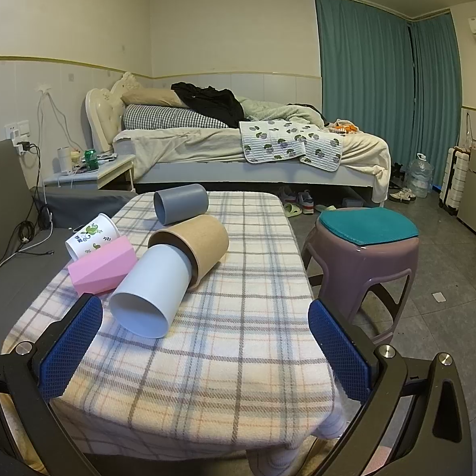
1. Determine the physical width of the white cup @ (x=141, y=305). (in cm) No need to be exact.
6 centimetres.
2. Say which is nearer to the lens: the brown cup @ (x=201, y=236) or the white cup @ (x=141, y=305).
The white cup.
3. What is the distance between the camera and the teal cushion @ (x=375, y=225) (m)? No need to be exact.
0.54 metres.
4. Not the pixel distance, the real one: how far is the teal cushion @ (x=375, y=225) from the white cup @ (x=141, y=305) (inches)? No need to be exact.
23 inches.
